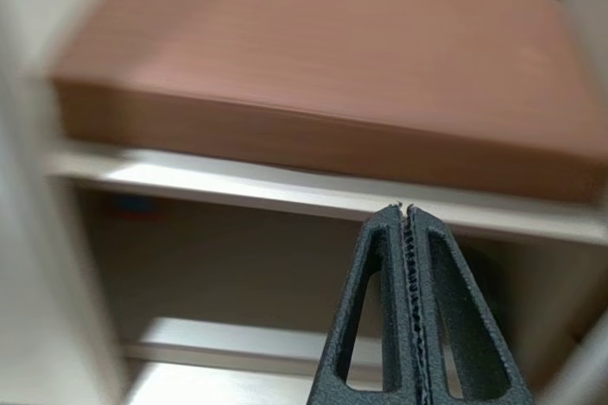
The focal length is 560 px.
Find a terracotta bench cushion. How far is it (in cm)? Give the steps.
Position in the image: (267, 54)
Edge pixels: (79, 30), (599, 96)
Size in pixels = √((599 − 79)² + (96 − 30)²) = 524 px
Physical size ≈ 66.1 cm
Distance = focal length × physical size / size in pixels = 560 × 66.1 / 524 = 70.6 cm
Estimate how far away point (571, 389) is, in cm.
82.9
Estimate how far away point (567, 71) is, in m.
0.768
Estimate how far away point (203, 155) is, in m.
0.683
